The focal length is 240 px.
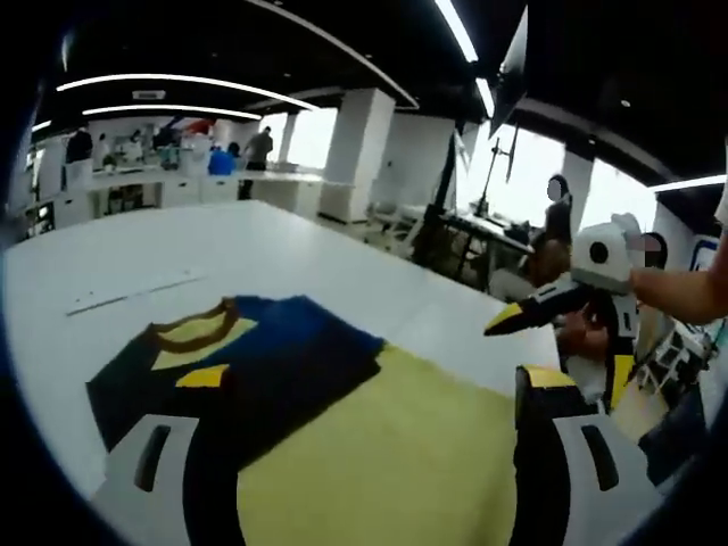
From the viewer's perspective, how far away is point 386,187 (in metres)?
4.491

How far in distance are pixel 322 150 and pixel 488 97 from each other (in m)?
3.381

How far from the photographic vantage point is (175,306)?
24.4 centimetres

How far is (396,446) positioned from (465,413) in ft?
0.293

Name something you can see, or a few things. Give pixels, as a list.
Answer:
- thin pale strip (131, 291)

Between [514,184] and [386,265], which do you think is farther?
[514,184]

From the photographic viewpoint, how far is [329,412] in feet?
0.618

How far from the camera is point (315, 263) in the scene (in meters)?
0.488

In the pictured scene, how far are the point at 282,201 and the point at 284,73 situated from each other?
264.0 centimetres

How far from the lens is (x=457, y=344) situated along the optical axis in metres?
0.331

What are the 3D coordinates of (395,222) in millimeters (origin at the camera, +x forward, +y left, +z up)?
(2811, -246, 544)

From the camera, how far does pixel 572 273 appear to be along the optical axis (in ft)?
0.667

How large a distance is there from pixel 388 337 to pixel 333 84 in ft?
15.620

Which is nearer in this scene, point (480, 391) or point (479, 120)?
point (480, 391)

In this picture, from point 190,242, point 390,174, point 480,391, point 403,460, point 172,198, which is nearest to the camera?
point 403,460

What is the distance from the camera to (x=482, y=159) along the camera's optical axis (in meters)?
3.651

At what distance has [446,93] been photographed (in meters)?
3.193

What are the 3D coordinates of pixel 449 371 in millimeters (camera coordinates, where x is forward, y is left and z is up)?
(274, -95, -129)
